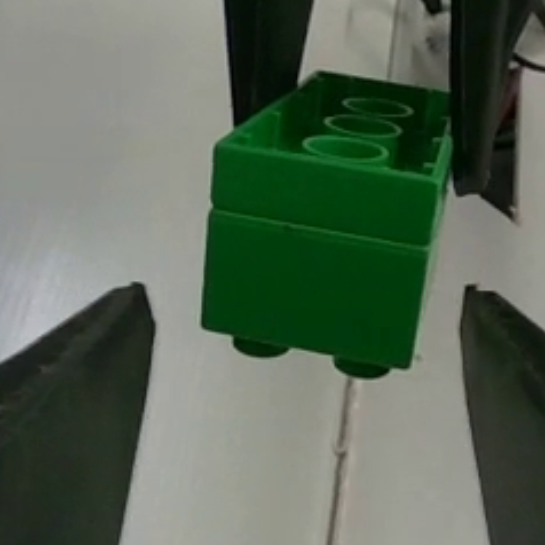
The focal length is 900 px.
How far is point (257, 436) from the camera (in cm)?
39.8
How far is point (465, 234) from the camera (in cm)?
54.7
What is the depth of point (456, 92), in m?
0.143
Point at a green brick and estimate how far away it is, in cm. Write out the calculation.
Location: (321, 227)
Edge pixels: (213, 199), (434, 238)
Span in pixels = √((434 - 213)² + (238 - 199)²) = 224 px
True span ≈ 3.1 cm
Depth = focal length · true span / span in pixels = 900 · 3.1 / 224 = 12.5 cm
